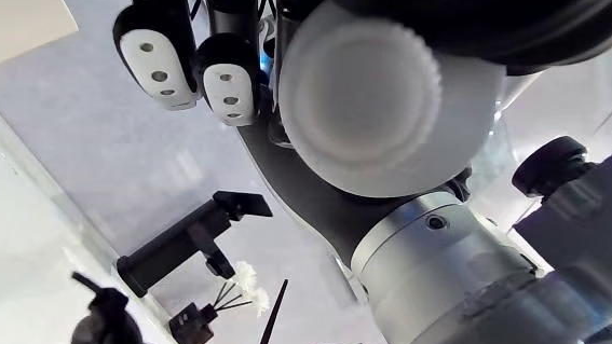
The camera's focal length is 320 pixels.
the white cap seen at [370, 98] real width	46 millimeters.
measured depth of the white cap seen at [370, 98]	67 millimeters.
